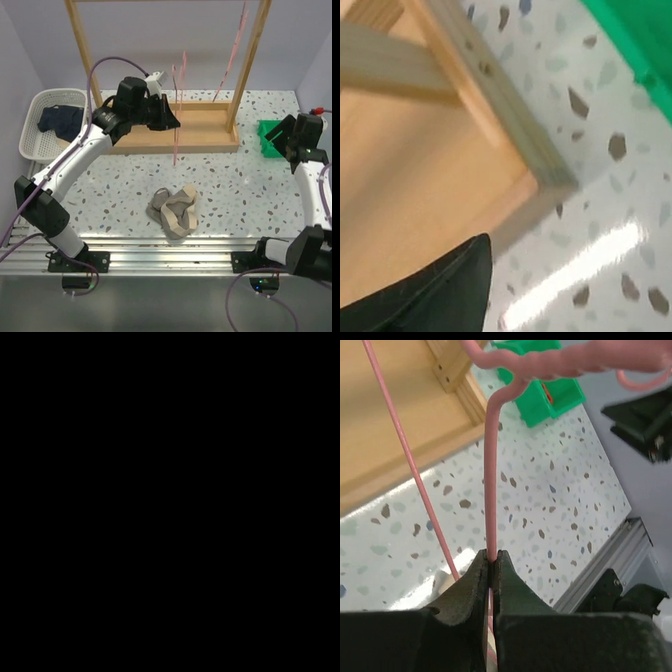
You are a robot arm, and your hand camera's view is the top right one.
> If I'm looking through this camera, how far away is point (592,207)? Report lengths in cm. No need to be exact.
35 cm
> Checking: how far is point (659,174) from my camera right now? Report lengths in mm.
322 mm
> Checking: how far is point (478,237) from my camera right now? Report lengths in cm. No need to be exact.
14 cm
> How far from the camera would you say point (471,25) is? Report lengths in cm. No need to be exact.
41 cm
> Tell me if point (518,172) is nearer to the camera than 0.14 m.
No
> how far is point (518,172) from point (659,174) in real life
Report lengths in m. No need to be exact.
0.10 m
